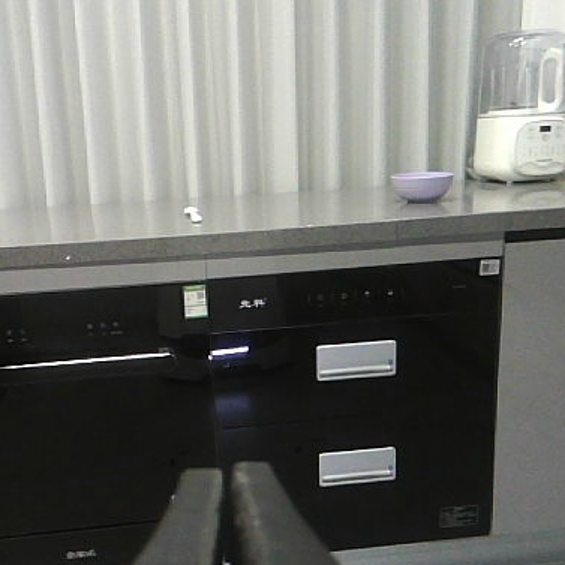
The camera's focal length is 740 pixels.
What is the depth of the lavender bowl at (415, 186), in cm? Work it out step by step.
Actual size: about 12.9 cm
Edge pixels: (391, 186), (450, 186)
Apparent size = 450 - 391 = 59 px
Distance from the camera = focal length * actual size / apparent size = 740 * 12.9 / 59 = 161.8 cm
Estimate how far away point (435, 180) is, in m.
1.674
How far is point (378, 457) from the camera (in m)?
1.578
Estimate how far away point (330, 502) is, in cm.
156.0
